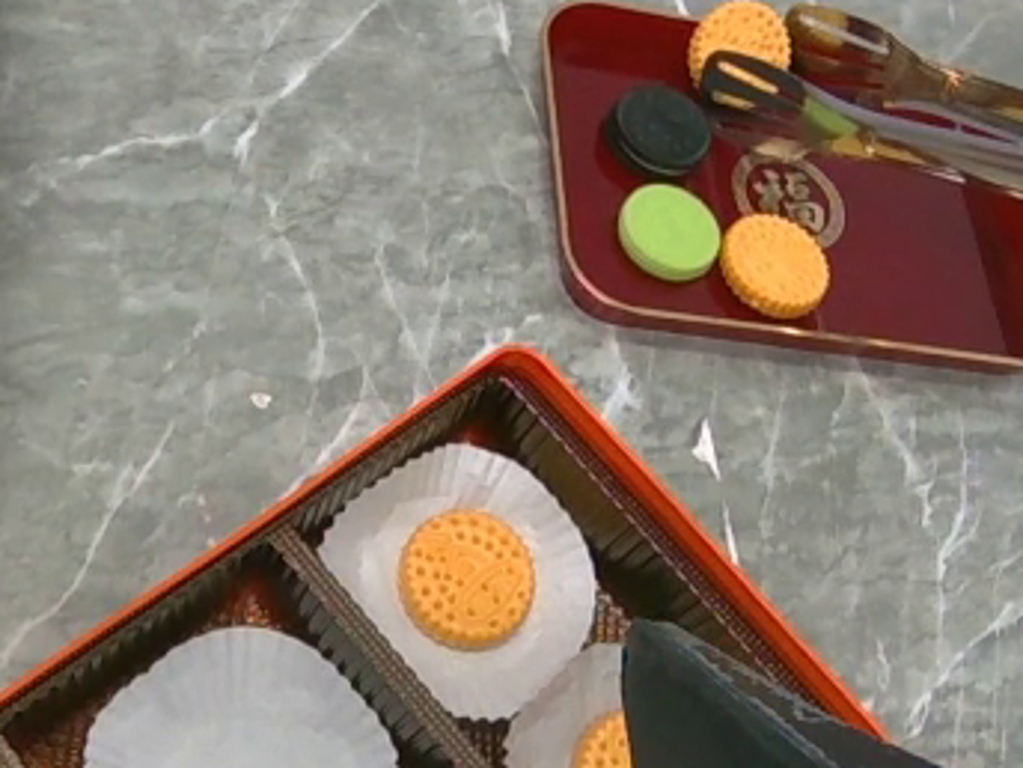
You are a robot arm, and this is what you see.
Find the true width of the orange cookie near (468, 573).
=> around 4.7 centimetres
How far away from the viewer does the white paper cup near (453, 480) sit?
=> around 41.2 centimetres
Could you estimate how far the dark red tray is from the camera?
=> around 52.2 centimetres
